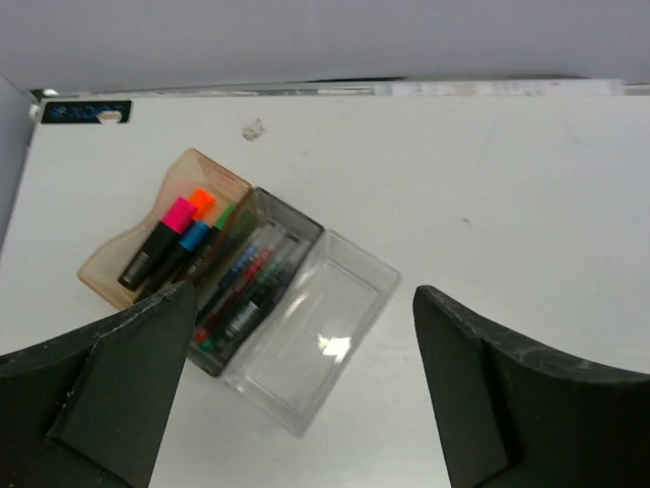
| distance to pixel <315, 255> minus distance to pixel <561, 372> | 352 millimeters |
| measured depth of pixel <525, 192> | 447 millimeters |
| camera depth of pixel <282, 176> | 455 millimeters |
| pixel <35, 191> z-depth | 450 millimeters |
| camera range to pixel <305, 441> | 365 millimeters |
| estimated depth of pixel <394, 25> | 430 millimeters |
